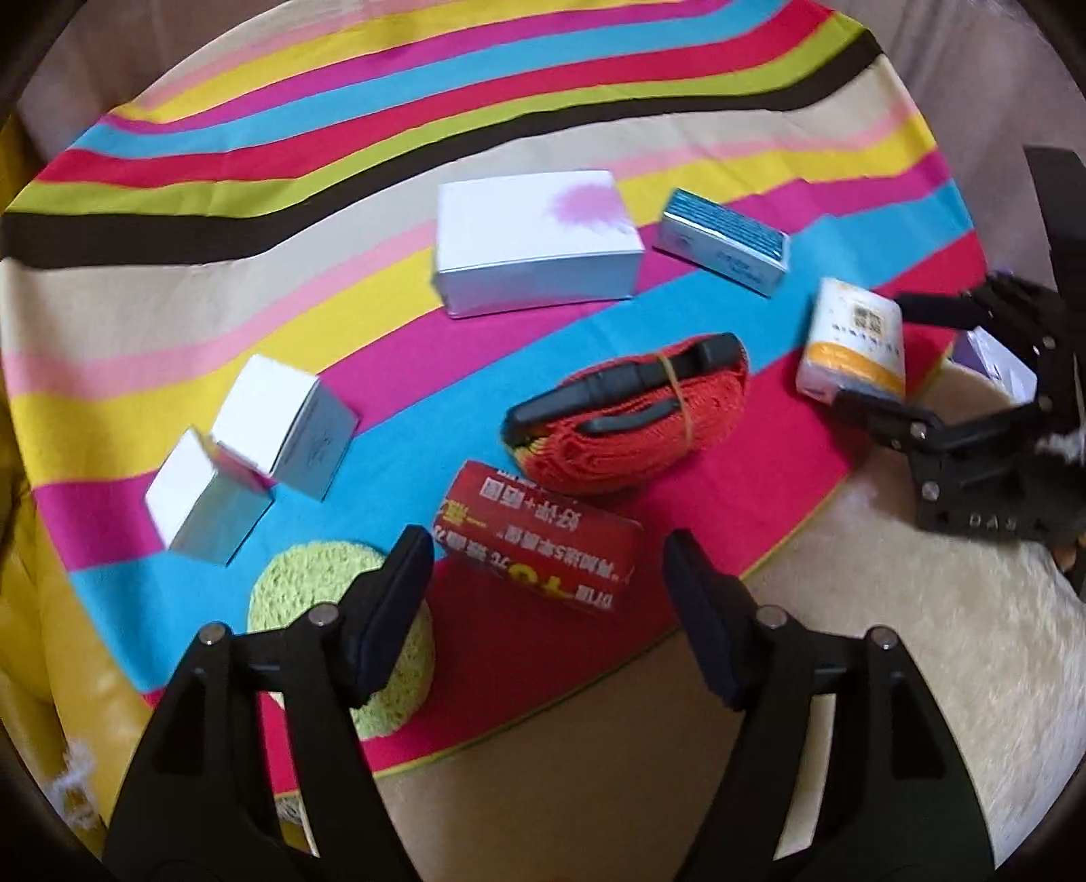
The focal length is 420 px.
If a robot correctly reported which side of the round green sponge the red pack is on, what did it report, left or right?
[1] right
[2] left
=> 1
Which edge of the image, right or left, should be trimmed inward to remove the round green sponge while keeping the red pack?
[1] right
[2] left
=> 2
